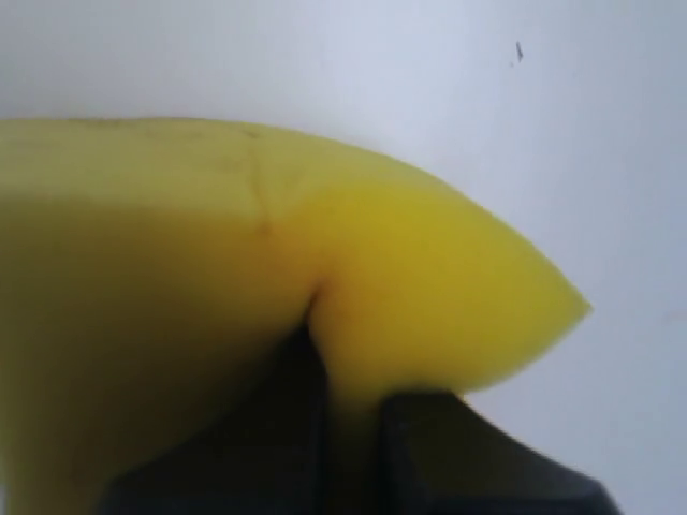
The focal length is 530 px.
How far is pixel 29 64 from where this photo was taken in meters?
0.122

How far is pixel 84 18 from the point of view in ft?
0.401

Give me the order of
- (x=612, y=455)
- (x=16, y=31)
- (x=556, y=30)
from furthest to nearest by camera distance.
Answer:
(x=612, y=455) > (x=556, y=30) > (x=16, y=31)

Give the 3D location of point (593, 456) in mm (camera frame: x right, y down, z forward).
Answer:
(88, 78, 188)

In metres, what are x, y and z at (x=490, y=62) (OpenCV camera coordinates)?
(0.039, -0.046, 0.141)

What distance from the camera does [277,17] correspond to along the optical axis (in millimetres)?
128

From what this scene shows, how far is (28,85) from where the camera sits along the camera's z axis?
0.124 meters

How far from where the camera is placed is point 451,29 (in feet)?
0.452

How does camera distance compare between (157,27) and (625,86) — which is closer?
(157,27)

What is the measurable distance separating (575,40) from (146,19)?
110mm

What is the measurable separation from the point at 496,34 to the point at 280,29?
0.056 m

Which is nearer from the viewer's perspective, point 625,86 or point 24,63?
point 24,63

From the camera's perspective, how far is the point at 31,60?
12.2cm

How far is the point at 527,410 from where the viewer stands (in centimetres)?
17.8

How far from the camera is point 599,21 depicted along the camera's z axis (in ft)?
0.468
